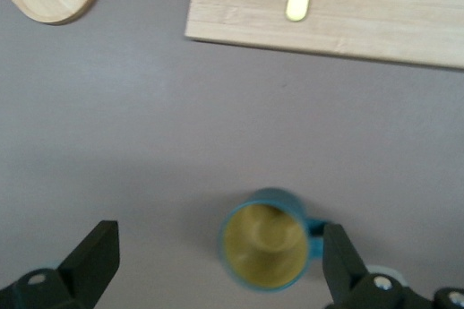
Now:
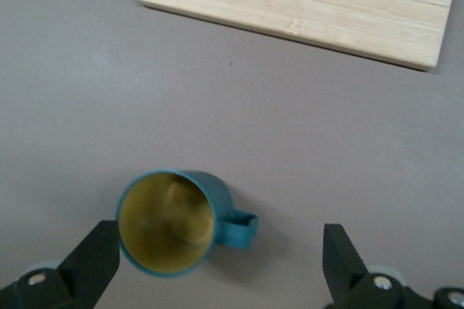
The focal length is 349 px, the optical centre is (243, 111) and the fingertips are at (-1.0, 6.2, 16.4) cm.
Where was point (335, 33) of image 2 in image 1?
[380, 48]
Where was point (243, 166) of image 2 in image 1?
[310, 177]
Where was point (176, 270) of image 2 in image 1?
[283, 284]
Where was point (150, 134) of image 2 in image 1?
[219, 158]
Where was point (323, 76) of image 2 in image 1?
[373, 87]
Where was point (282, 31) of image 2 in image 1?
[330, 51]
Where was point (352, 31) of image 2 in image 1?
[396, 44]
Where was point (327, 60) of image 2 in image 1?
[375, 72]
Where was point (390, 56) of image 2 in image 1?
[434, 64]
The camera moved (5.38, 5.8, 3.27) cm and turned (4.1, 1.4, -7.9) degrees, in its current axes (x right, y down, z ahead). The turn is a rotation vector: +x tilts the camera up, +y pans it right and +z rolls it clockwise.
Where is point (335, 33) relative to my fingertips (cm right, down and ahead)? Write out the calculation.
Match in image 1: (380, 48)
Lens distortion: small
Corrected for the turn = (380, 48) rotated by (-4.1, -1.4, 7.9) degrees = (375, 92)
Disparity in y = 92 - 33 = 59 px
Pixels from centre = 92 - 111 = -19 px
Depth = (focal length × move down - pixels from centre × move ahead) / disparity = (349 × 5.8 - (-19) × 3.27) / 59 = (2024.2 - (-62.13)) / 59 = 2086.33 / 59 = 35.4 cm
Right of the camera = (x - centre x) × depth / focal length = (335 - 243) × 35.4 / 349 = 9.3 cm
Down from the camera = (y - centre y) × depth / focal length = (33 - 111) × 35.4 / 349 = -7.9 cm
From the fingertips = (right, down, depth) - fingertips = (9.3, -7.9, 35.4) - (-1.0, 6.2, 16.4) = (10.3, -14.1, 19.0) cm
Between the fingers? no
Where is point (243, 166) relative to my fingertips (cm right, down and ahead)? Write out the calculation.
Match in image 1: (310, 177)
Lens distortion: small
Corrected for the turn = (310, 177) rotated by (-4.1, -1.4, 7.9) degrees = (291, 211)
Disparity in x = 291 - 243 = 48 px
Pixels from centre = 291 - 243 = 48 px
Depth = (focal length × move right - pixels from centre × move ahead) / disparity = (349 × 5.38 - 48 × 3.27) / 48 = (1877.62 - 156.96) / 48 = 1720.66 / 48 = 35.8 cm
Right of the camera = (x - centre x) × depth / focal length = (243 - 243) × 35.8 / 349 = 0.0 cm
Down from the camera = (y - centre y) × depth / focal length = (166 - 111) × 35.8 / 349 = 5.6 cm
From the fingertips = (right, down, depth) - fingertips = (0.0, 5.6, 35.8) - (-1.0, 6.2, 16.4) = (1.0, -0.6, 19.4) cm
Between the fingers? no
